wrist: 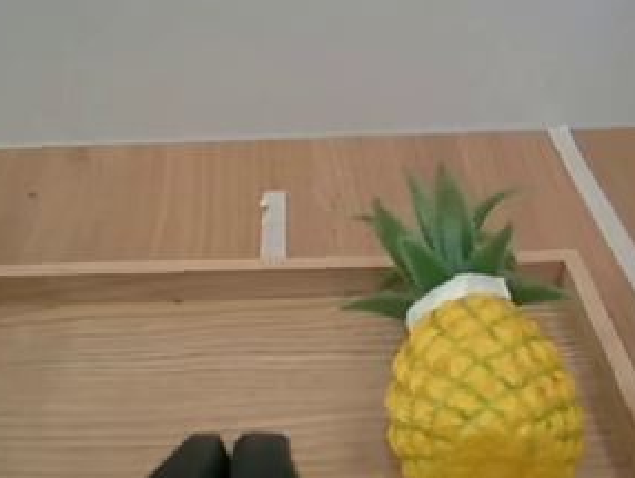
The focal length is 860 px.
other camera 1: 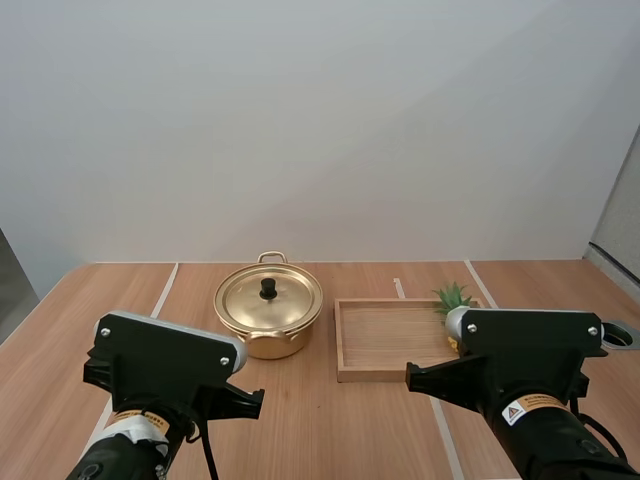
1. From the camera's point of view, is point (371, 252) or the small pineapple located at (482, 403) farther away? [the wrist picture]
Point (371, 252)
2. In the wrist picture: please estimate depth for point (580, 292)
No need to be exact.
Approx. 0.34 m
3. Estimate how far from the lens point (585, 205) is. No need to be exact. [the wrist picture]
Approx. 0.44 m
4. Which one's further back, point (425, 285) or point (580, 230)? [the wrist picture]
Point (580, 230)
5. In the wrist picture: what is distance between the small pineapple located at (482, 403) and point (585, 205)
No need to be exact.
Approx. 0.23 m
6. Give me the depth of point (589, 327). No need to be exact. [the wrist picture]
Approx. 0.33 m
